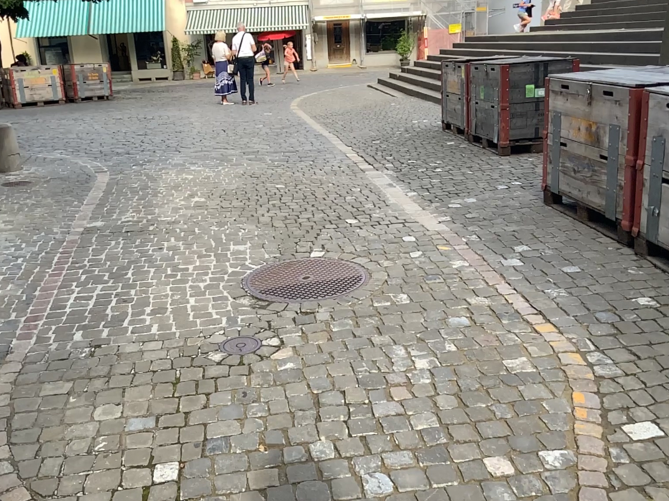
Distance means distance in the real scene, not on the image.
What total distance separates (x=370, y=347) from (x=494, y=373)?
553mm

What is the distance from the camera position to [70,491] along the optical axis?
7.23 ft

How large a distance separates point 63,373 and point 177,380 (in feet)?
1.67

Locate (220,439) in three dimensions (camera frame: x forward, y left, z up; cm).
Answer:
(245, 40, -67)

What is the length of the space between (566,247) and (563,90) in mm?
1194

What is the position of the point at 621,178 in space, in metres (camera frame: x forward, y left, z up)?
(4.19, -1.72, 0.43)

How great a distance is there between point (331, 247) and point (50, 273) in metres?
1.70

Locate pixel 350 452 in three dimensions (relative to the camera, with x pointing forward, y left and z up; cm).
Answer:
(236, -5, -68)

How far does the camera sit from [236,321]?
3381mm

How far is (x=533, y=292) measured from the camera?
3583 mm

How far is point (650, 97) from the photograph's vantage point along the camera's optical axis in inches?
150

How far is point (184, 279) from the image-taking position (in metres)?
3.94

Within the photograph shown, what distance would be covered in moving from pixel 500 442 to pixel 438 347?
0.71m

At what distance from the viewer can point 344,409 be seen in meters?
2.61

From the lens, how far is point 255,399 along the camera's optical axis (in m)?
2.70

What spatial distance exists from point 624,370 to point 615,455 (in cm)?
58

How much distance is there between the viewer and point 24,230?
16.0 feet

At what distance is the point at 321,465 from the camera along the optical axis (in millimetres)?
2300
